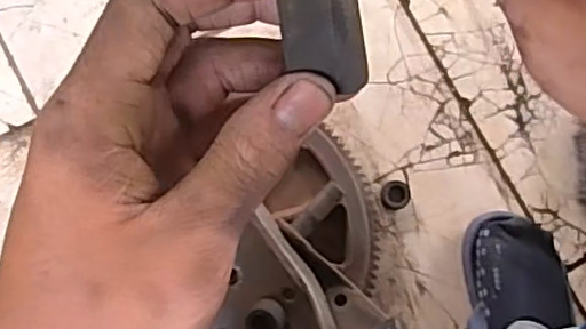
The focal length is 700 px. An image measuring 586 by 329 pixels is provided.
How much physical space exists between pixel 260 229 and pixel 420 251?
0.212 metres

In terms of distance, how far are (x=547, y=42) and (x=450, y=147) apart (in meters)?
0.555

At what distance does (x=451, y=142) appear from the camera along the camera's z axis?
29.96 inches

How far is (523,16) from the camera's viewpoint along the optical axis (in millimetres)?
216

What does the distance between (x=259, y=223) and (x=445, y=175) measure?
0.816 ft

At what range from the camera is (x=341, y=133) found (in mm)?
739

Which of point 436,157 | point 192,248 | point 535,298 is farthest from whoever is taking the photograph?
point 436,157

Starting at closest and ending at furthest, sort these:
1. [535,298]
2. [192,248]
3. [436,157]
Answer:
1. [192,248]
2. [535,298]
3. [436,157]

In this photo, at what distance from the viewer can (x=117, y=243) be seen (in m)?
0.174

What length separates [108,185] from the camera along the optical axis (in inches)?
6.92

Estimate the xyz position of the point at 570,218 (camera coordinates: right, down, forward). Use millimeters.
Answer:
(296, 58, 746)

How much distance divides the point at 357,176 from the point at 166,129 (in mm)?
502

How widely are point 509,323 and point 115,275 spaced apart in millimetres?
557

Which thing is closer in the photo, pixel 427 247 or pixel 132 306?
pixel 132 306

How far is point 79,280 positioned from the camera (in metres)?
0.173

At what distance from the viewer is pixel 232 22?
0.683 ft

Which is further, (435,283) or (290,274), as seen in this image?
(435,283)

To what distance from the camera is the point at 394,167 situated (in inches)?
29.49

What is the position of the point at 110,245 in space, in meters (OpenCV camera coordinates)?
(-0.045, 0.020, 0.174)

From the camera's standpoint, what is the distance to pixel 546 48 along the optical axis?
0.213 m

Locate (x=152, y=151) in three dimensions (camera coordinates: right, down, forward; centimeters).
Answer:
(-4.2, -0.4, 20.7)

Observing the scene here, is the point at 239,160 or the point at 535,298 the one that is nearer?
the point at 239,160

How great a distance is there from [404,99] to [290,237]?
0.218 metres
